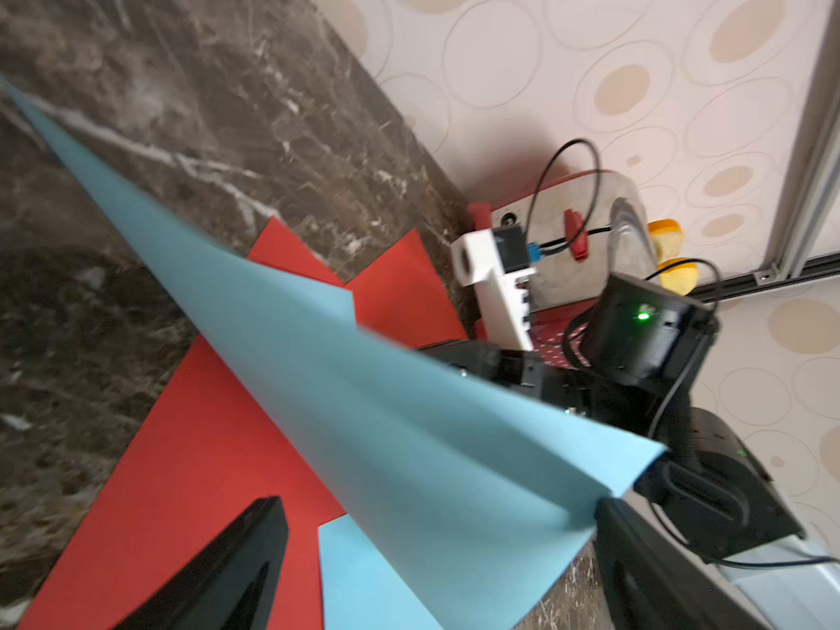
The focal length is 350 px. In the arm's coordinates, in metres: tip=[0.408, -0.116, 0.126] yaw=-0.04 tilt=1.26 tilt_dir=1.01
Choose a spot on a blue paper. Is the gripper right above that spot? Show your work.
Blue paper: pixel (367, 596)
Spot straight below the gripper: (219, 518)
Gap right in the image ≈ 0.096 m
Gap up in the image ≈ -0.035 m
Image right, in the arm's axes = (cos(yaw), sin(yaw)) = (cos(-0.04), sin(-0.04)) = (0.999, -0.040)
Image up, in the arm's axes = (-sin(yaw), cos(yaw)) = (0.040, 0.999)
Move = gap right × image right + gap up × image up = 0.096 × (0.999, -0.040) + (-0.035) × (0.040, 0.999) = (0.095, -0.039) m
New position = tip + move = (0.408, -0.116) + (0.095, -0.039) = (0.503, -0.155) m
Length of the move = √(0.095² + (-0.039)²) = 0.103 m
Lined up (within 0.02 m)? 0.103 ≥ 0.02, so no
